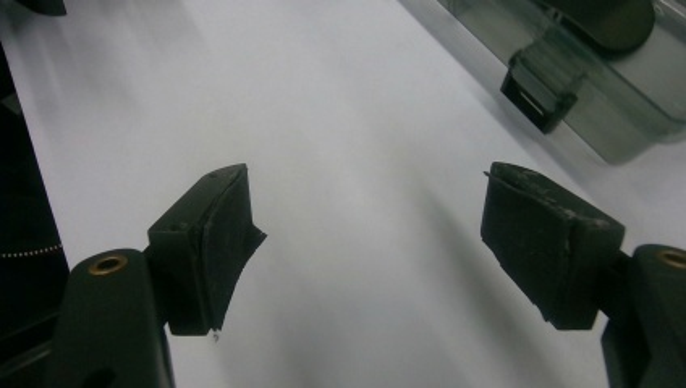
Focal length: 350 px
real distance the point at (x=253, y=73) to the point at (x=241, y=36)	28 millimeters.
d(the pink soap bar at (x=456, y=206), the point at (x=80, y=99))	Not in view.
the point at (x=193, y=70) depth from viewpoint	202 millimeters.
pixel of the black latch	(x=539, y=97)
